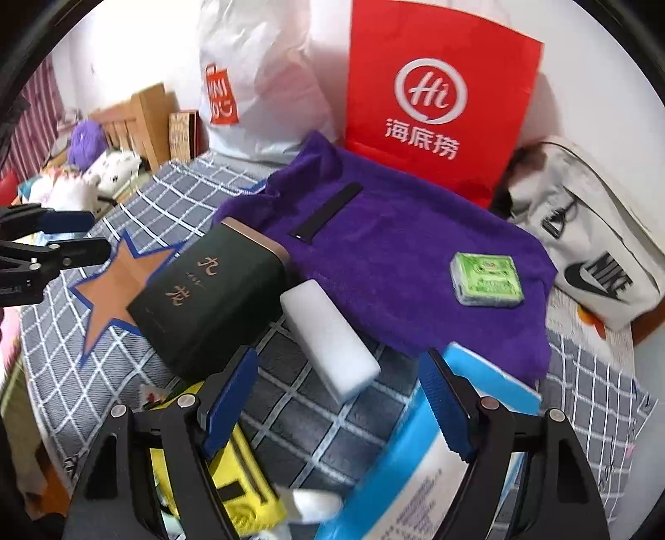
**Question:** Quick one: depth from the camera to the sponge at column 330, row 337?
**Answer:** ~16 centimeters.

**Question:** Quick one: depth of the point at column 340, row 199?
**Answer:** ~32 centimeters.

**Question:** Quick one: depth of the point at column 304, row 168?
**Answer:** ~31 centimeters.

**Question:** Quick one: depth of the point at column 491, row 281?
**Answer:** ~22 centimeters.

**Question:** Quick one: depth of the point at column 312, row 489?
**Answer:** ~14 centimeters.

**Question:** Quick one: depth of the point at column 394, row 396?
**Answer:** ~18 centimeters.

